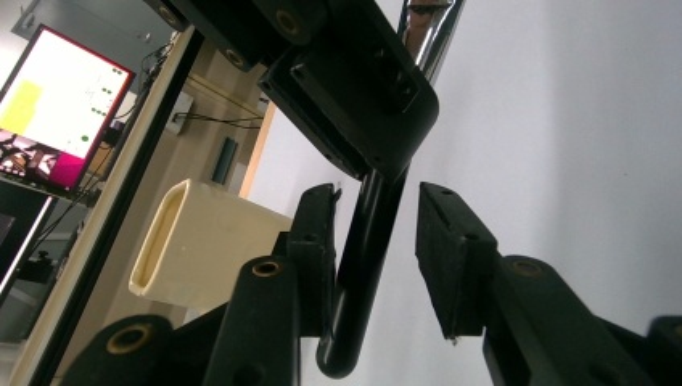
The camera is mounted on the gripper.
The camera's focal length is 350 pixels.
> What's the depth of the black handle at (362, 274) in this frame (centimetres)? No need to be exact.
10 centimetres.
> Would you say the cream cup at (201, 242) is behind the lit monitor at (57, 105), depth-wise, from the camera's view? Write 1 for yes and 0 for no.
0
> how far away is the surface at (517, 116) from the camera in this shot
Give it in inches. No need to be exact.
7 inches.
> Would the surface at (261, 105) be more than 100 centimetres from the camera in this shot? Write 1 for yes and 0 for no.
1
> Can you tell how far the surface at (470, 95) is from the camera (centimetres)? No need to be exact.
22 centimetres.
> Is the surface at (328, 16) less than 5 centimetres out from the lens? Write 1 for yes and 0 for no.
0
